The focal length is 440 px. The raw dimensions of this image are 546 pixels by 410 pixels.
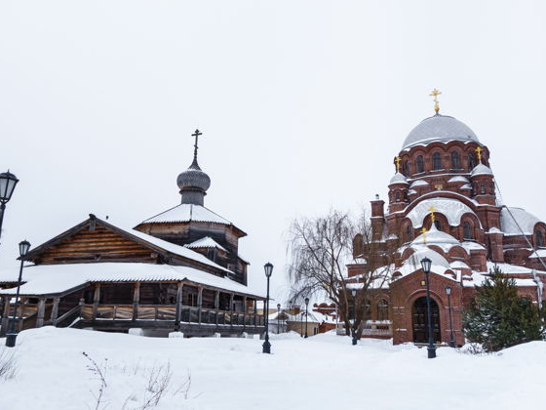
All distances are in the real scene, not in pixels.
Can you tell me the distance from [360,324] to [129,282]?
51.0ft

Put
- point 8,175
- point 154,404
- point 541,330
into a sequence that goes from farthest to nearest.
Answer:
point 541,330 → point 8,175 → point 154,404

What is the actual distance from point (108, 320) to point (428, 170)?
37261 mm

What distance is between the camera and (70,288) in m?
18.7

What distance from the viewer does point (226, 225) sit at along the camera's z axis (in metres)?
33.1

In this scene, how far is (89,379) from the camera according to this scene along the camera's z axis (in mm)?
6511

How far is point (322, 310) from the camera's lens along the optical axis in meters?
68.1

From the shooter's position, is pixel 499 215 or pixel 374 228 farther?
pixel 499 215

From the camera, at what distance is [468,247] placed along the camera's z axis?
38.1m

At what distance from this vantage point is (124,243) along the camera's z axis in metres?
22.5

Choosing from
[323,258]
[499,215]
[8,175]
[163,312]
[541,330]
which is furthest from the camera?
[499,215]

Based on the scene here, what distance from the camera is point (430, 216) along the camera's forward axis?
132ft

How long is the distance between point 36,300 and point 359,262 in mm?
26113

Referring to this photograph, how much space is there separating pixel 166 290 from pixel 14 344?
1026 centimetres

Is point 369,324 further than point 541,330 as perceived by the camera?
Yes

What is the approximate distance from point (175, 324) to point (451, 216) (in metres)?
29.4

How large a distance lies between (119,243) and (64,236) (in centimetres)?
295

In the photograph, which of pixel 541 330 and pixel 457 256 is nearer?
pixel 541 330

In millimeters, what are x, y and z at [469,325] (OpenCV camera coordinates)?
(7789, 4774, 17428)

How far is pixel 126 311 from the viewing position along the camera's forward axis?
20.0 metres

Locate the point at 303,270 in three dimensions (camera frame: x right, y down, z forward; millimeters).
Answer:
(1968, 4214, 28301)

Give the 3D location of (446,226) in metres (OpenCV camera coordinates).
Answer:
(15.60, 1.98, 39.67)

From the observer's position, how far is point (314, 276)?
28.3 meters
